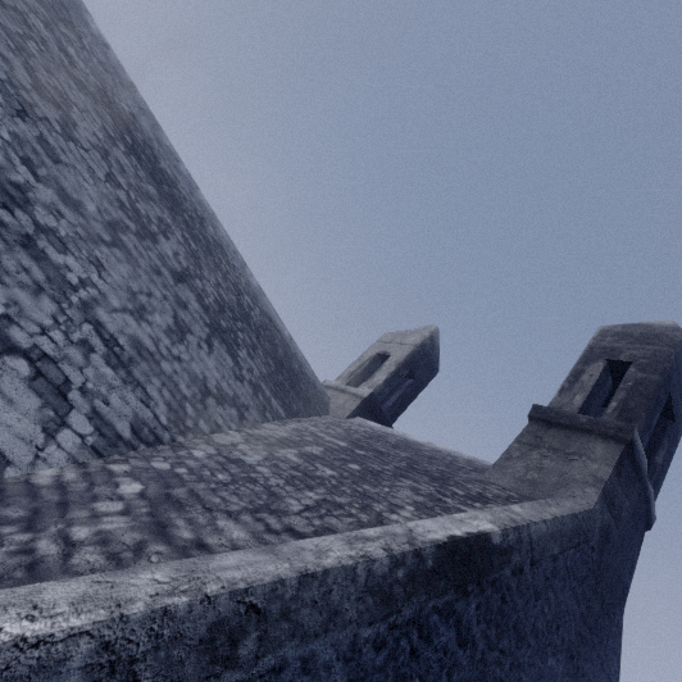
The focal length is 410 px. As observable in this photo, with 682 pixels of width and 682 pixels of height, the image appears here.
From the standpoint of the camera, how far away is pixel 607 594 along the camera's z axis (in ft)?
15.2

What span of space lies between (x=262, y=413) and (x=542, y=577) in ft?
14.8

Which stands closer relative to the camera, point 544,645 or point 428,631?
point 428,631

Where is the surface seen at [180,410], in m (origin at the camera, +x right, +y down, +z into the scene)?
(-1.90, 0.83, 4.97)

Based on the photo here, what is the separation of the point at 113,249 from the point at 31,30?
3.18 meters

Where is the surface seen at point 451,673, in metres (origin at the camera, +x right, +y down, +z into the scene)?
(0.76, 2.26, 2.78)

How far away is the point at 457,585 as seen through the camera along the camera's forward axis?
2.69m

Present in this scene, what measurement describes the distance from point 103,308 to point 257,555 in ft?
11.6

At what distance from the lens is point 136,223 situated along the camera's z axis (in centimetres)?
569

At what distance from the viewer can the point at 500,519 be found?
336 cm

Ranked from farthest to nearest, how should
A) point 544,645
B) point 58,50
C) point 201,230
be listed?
point 201,230 → point 58,50 → point 544,645

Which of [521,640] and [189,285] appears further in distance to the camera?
[189,285]

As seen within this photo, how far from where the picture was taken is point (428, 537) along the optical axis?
2.71 metres

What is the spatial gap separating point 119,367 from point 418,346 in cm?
772

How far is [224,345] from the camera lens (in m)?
6.51

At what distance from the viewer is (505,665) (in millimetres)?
3290

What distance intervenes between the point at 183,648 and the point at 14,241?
3.85 metres

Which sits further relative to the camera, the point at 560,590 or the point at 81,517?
the point at 560,590

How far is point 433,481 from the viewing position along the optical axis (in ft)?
15.9

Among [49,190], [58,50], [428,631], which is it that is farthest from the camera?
[58,50]

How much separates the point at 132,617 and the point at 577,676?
5012mm

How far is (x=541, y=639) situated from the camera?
369 centimetres

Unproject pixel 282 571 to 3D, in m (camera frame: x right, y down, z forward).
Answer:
(-0.27, 1.10, 1.98)
